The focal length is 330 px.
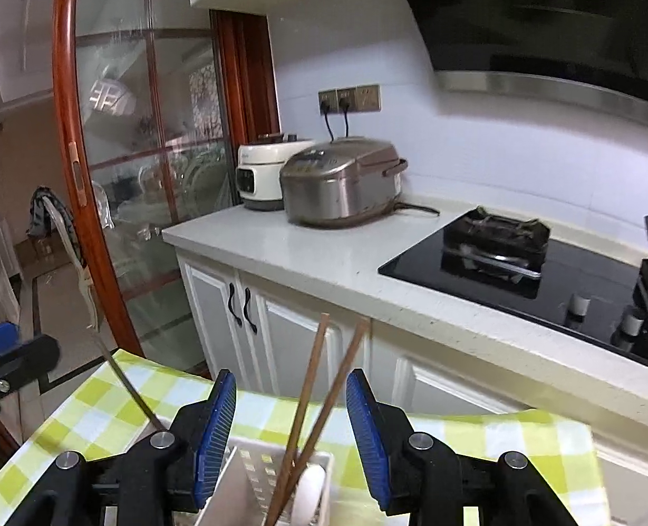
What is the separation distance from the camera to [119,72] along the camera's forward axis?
0.850 meters

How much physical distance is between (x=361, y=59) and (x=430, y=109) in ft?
0.987

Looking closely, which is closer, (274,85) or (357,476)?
(357,476)

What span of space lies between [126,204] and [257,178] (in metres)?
0.496

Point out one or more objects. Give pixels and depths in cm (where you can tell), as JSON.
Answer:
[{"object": "white spoon", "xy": [306, 500], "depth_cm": 17.4}, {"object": "wood-framed glass door", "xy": [87, 189]}]

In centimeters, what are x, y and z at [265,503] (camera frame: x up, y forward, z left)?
(-21.4, 22.9, 4.8)

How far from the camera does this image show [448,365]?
0.458 m

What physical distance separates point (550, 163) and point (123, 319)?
1477 mm

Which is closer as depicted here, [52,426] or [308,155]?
[52,426]

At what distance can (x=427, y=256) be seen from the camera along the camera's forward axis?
0.604m

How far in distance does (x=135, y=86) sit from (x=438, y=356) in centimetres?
125.2

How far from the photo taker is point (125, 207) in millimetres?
1003

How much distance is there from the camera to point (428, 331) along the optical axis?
0.437m

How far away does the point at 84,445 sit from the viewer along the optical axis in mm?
311

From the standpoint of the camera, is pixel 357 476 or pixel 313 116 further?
pixel 313 116

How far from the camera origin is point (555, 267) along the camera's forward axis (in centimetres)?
54.2

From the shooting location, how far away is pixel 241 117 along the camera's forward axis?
4.120ft

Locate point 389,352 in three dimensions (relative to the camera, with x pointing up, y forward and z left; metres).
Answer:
(-0.150, 0.534, -0.115)
